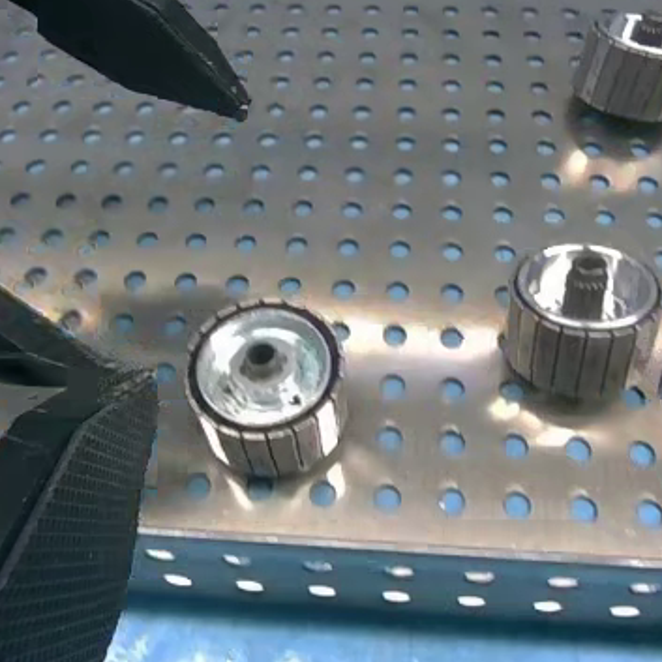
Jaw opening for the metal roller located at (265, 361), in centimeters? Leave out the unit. 4
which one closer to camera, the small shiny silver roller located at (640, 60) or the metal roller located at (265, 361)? metal roller
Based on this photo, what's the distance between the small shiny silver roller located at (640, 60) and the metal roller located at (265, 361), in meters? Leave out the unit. 0.15
